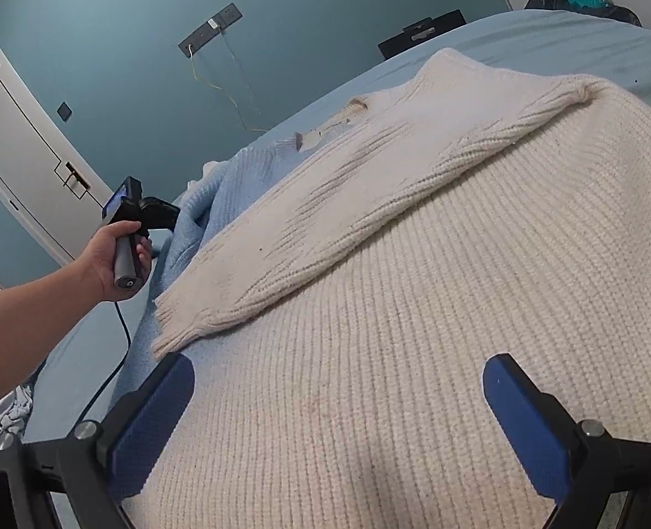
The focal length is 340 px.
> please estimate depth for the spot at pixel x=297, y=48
Looks like 136.3 cm.
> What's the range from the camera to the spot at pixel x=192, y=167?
It's about 171.4 cm away.
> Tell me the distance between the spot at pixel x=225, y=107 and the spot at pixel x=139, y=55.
It comes to 58.7 cm.
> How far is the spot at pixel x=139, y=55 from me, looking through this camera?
Maybe 131.5 cm.
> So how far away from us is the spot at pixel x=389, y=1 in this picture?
I'd say 121.2 cm.
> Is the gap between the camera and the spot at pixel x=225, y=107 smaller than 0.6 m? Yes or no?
no
